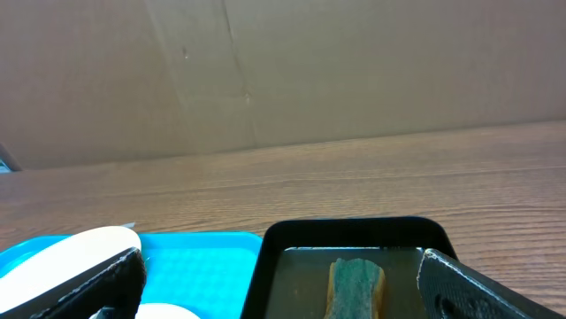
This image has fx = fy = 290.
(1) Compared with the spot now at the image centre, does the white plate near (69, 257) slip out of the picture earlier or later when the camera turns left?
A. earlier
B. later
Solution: B
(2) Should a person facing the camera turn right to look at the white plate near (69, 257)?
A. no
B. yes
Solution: B
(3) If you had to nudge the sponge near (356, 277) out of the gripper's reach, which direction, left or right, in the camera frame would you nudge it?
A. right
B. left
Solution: A
